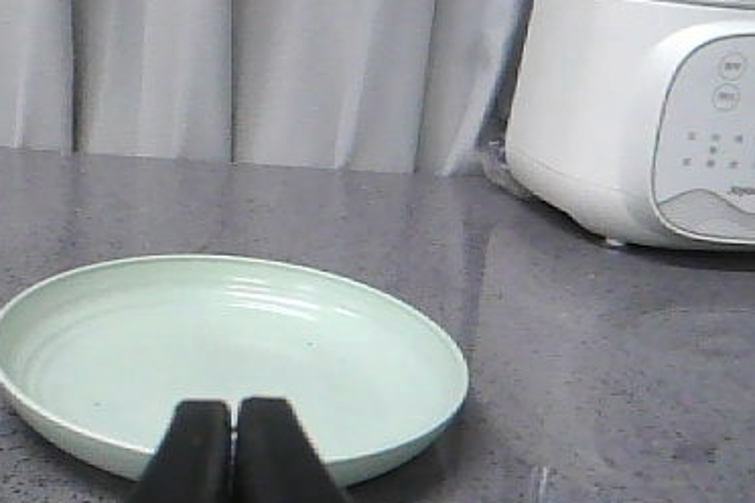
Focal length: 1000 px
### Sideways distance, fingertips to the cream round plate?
Left: 2 in

